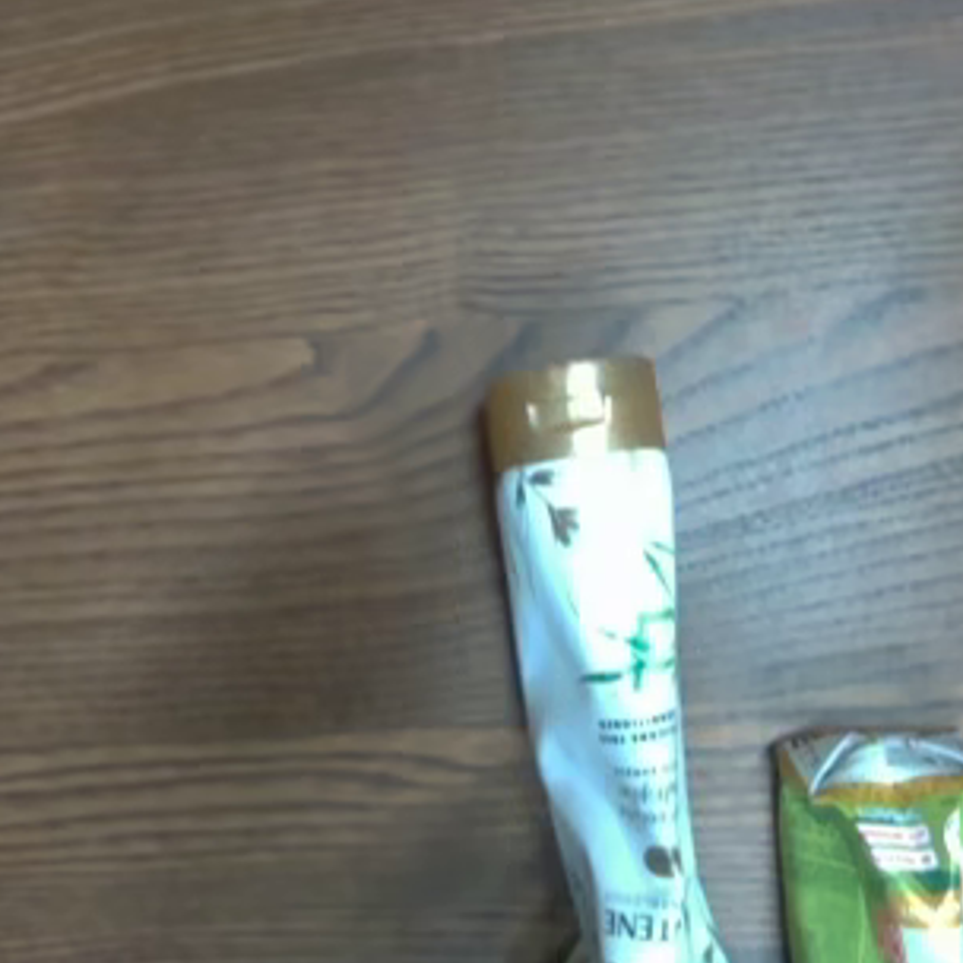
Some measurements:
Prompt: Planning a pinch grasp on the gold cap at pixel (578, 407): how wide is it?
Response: Best guess: 24 millimeters.

